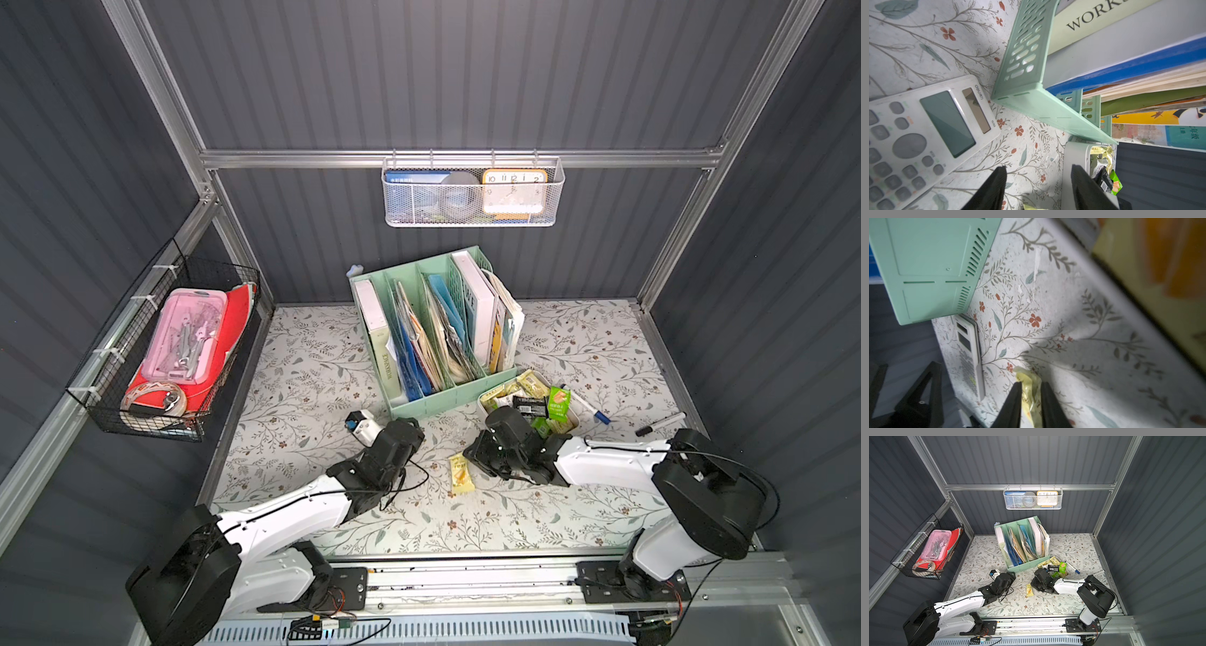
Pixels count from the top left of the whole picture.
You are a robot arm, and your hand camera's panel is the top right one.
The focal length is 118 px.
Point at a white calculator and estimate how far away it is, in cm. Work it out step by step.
Pixel: (929, 127)
Endpoints: (912, 90), (938, 182)
Apparent size = √((938 − 912)² + (182 − 90)²) = 96 px
True size ≈ 7.9 cm
Depth = focal length × true size ÷ apparent size = 118 × 7.9 ÷ 96 = 9.7 cm
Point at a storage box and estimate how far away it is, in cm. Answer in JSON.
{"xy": [1075, 156], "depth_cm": 26.1}
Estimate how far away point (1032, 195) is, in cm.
20.3
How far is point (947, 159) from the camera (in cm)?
11.1
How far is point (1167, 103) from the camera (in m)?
0.176
